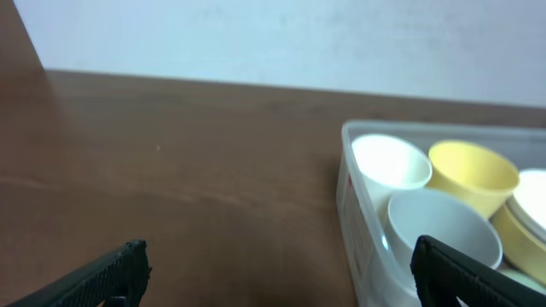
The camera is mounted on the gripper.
### How much farther than the spot at pixel <484, 201> is the spot at pixel <306, 207> from the camera? A rough figure will do.
9 centimeters

### So how much further back is the spot at pixel <514, 27> than the spot at pixel <327, 177>, then? A rough figure will do.
13 centimeters

